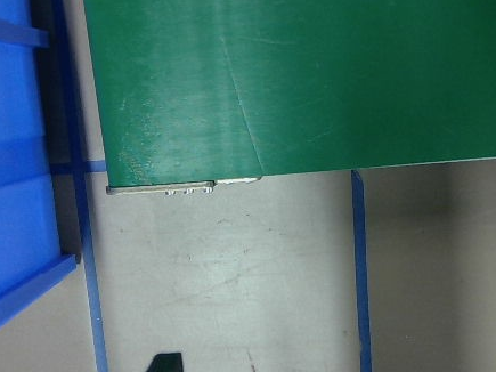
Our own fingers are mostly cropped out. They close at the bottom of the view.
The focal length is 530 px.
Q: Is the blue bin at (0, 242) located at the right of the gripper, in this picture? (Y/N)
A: N.
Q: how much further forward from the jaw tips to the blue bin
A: 8.4 in.
